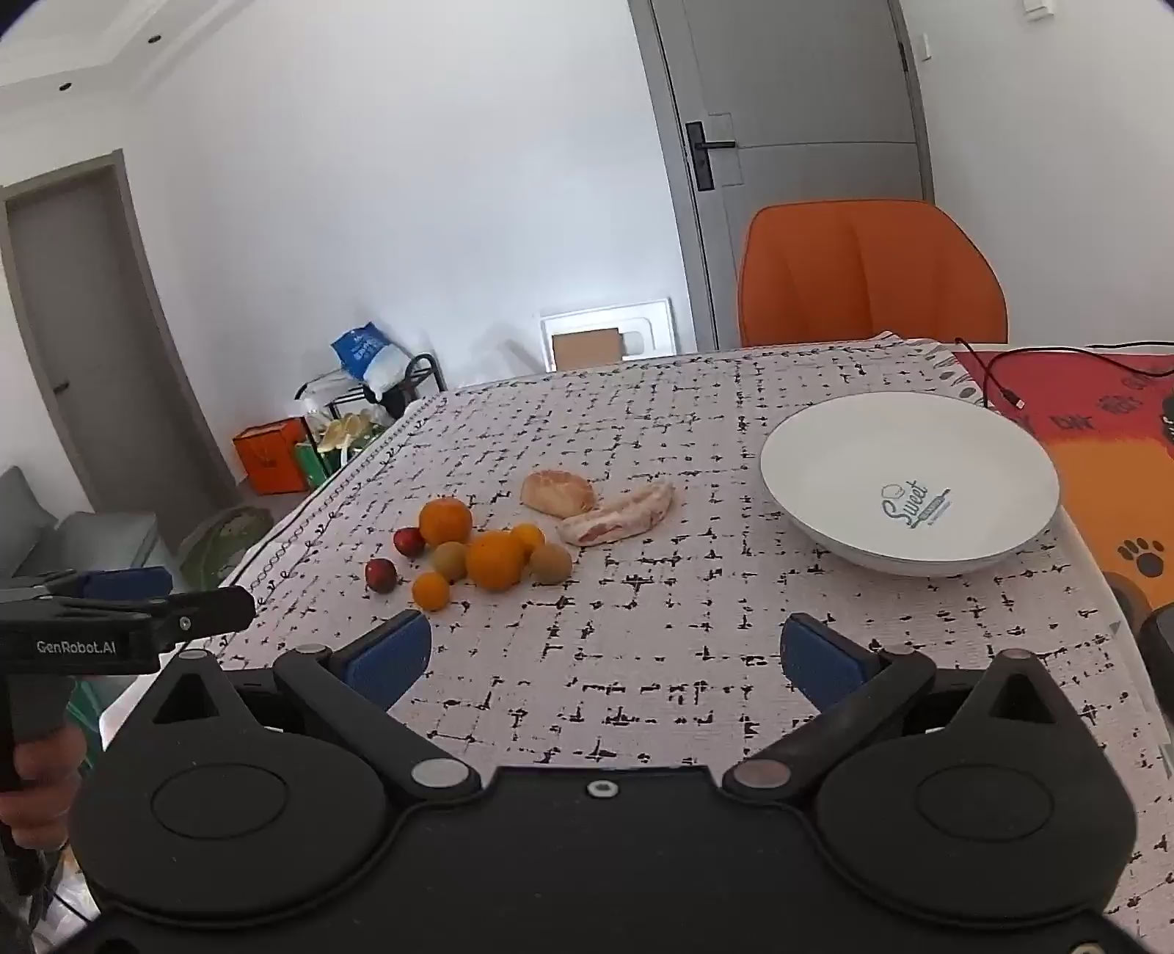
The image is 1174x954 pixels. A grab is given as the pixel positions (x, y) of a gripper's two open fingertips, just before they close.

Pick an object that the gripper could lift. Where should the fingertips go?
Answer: [[357, 596], [409, 567]]

